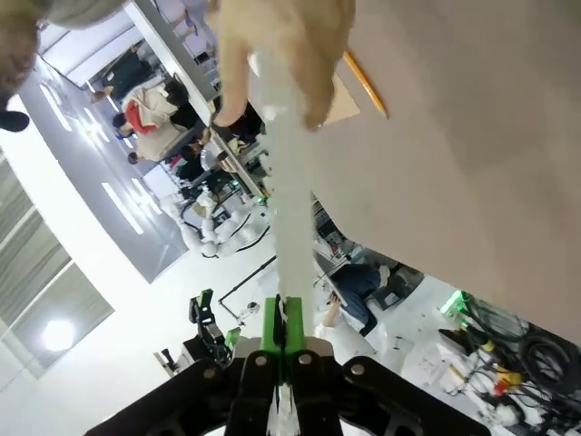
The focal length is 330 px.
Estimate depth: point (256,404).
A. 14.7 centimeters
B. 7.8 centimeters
B
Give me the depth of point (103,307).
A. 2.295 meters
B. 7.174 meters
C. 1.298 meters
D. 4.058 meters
D
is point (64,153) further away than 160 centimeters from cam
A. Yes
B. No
A
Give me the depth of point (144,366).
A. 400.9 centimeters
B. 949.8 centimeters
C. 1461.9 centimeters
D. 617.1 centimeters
A
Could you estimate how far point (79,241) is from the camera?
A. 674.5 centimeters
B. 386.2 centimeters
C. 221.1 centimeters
B
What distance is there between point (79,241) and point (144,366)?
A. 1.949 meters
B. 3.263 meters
A
